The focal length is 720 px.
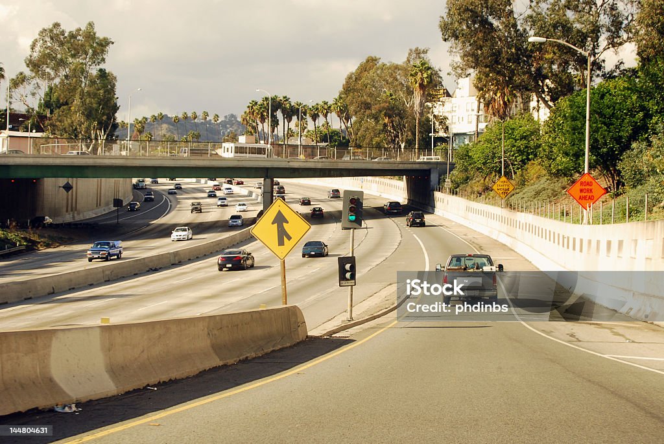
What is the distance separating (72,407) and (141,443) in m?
1.96

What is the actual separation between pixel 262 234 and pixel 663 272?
12.1 meters

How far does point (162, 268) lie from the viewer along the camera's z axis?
5659 cm

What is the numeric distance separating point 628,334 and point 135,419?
595 inches

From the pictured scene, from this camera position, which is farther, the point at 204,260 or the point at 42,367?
the point at 204,260

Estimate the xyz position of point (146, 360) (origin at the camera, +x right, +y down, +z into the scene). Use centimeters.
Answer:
(-284, 211, 1105)

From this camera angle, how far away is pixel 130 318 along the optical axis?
31.8 m

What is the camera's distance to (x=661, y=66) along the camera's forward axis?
154 feet

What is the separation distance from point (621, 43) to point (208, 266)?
142 ft

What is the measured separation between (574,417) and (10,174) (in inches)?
2698

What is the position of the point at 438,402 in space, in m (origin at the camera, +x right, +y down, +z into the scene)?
(1.46, 2.46, 9.88)

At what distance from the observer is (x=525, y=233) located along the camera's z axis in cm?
5219

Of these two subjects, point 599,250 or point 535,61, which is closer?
point 599,250

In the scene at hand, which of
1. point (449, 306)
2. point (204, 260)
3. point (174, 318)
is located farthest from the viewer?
point (204, 260)

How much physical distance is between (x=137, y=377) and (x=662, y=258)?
16.5m

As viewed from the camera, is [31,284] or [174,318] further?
[31,284]

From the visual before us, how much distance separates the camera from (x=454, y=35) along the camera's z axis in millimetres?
71500

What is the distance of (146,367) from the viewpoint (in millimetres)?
11000

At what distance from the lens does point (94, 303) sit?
38125mm

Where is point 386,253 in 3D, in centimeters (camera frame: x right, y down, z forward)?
(450, 261, 5925)

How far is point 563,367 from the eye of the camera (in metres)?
13.3

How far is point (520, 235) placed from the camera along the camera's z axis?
54.5 m

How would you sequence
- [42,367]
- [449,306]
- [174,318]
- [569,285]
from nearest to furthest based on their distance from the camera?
[42,367]
[174,318]
[449,306]
[569,285]
